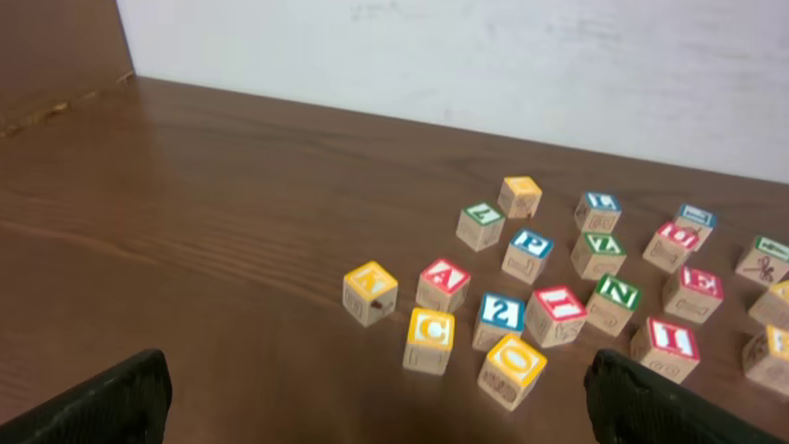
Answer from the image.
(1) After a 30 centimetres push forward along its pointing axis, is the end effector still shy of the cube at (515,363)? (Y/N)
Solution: N
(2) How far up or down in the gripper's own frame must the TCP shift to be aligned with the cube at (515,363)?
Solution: down 12.9 centimetres
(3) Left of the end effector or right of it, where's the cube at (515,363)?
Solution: right
